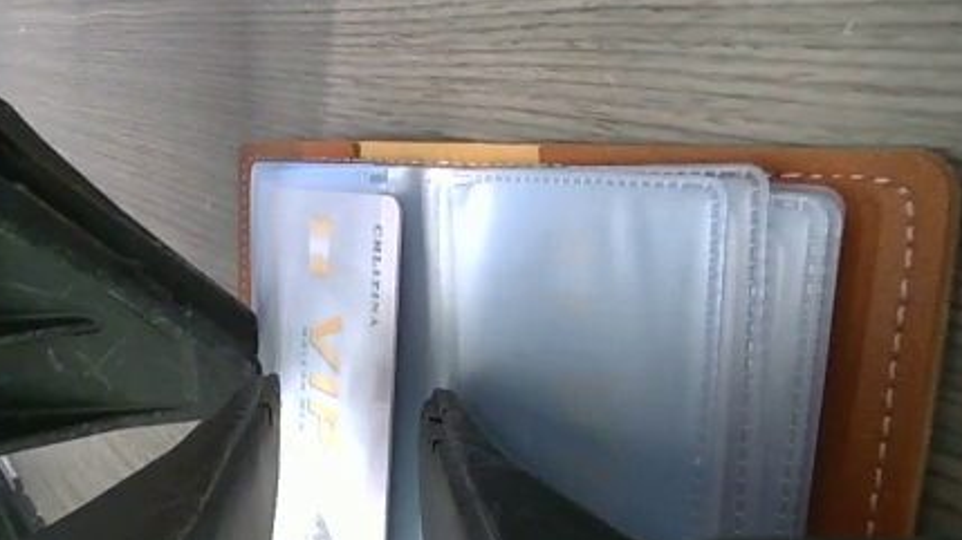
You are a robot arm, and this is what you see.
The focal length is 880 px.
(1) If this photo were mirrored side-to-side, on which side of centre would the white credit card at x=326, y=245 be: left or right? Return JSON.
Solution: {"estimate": "right"}
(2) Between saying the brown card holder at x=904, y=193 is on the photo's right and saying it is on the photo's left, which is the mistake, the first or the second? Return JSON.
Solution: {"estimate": "the second"}
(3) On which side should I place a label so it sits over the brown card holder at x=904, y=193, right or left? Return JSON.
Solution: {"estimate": "right"}
